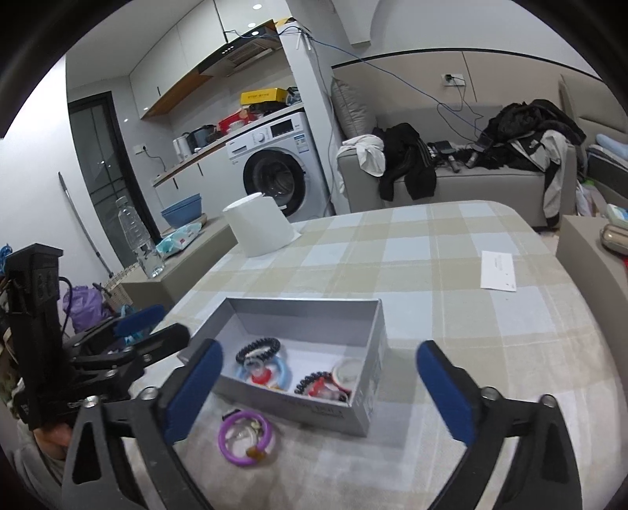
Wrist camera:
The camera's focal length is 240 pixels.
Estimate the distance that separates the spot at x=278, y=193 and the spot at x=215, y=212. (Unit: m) Close to 0.671 meters.
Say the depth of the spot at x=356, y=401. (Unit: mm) It's about 131 millimeters away.
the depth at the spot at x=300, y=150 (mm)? Somewhere near 1307 millimeters.
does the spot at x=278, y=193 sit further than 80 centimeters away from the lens yes
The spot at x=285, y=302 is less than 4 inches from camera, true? no
